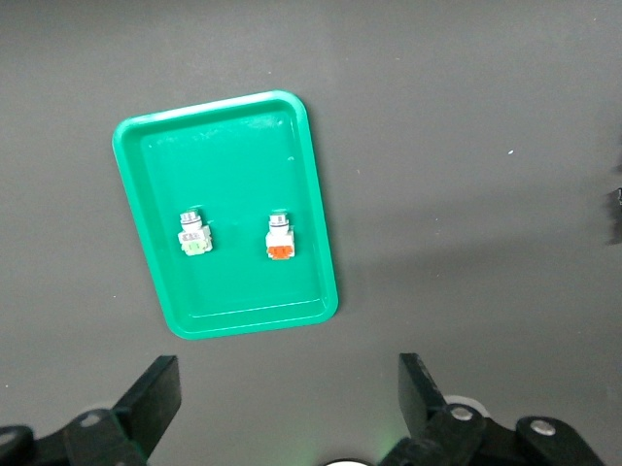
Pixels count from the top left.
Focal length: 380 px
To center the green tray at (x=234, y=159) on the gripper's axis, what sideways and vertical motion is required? 10.1 centimetres left, then 13.8 centimetres up.
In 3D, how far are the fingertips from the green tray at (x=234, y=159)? About 41.4 centimetres.
